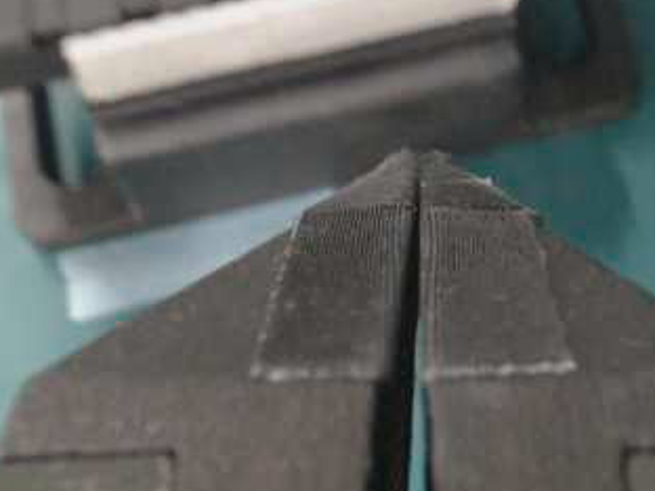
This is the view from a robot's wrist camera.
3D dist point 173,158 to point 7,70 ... 4 cm
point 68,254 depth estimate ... 35 cm
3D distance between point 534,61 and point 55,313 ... 14 cm
